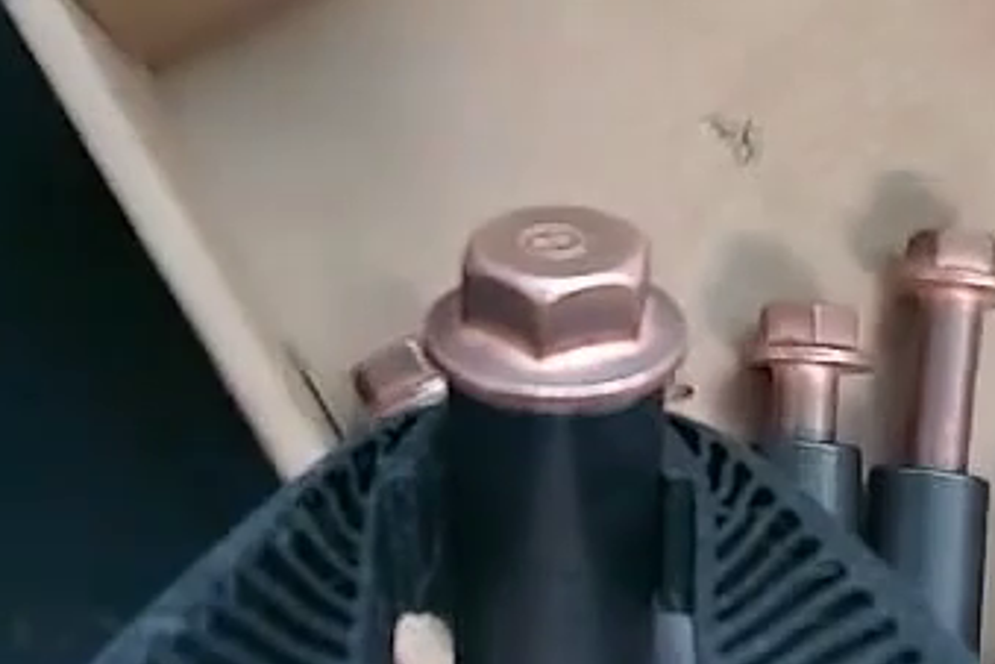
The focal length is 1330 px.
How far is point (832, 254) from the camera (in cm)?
23.0
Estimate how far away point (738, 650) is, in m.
0.095
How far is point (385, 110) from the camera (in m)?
0.228
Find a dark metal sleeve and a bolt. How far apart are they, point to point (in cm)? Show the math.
Dark metal sleeve: pixel (928, 515), depth ≈ 20.5 cm
Bolt: pixel (952, 271), depth ≈ 21.8 cm
Gap in the image plane ≈ 3.7 cm
Depth gap = 21.8 − 20.5 = 1.3 cm
Total distance = √(gap in the image plane² + depth gap²) = √(3.7² + 1.3²) = 3.9 cm
